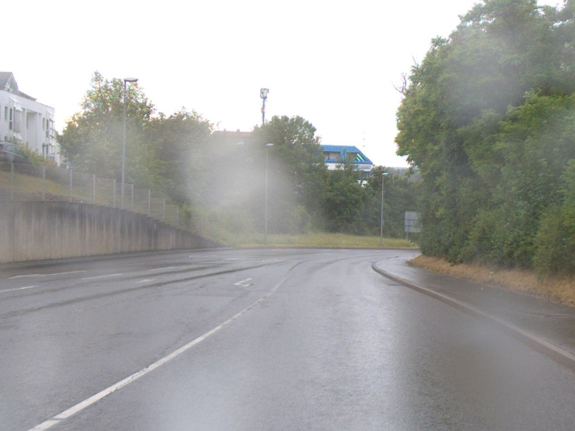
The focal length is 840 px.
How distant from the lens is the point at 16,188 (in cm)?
3003

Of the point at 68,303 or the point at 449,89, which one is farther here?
the point at 449,89

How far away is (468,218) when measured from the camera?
32835 millimetres

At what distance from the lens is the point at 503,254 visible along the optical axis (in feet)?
86.1

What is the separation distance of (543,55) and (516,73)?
1.70 m

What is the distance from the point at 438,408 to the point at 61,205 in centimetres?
2804

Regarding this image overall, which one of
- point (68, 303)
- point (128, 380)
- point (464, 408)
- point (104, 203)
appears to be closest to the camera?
point (464, 408)

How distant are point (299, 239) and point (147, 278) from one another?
164ft

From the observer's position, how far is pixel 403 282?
27116mm

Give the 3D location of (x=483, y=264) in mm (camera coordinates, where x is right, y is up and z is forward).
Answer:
(7113, -1684, 29824)

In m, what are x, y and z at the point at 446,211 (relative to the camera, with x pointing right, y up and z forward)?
(7.42, 0.19, 38.56)

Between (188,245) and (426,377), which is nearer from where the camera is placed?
(426,377)

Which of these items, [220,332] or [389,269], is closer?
[220,332]

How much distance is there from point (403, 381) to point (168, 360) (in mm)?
2980

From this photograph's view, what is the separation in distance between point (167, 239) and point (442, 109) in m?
18.1

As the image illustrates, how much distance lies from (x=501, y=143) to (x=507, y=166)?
0.78 m

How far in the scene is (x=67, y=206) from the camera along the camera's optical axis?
33.8 m

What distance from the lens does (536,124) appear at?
78.3 feet

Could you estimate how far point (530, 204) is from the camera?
23.0 meters

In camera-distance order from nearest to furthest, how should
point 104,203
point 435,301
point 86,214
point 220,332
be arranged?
point 220,332 → point 435,301 → point 86,214 → point 104,203

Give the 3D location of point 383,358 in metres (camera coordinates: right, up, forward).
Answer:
(1.18, -1.67, 10.18)

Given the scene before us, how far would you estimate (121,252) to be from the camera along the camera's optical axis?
40.2 m

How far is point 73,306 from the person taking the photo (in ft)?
56.0
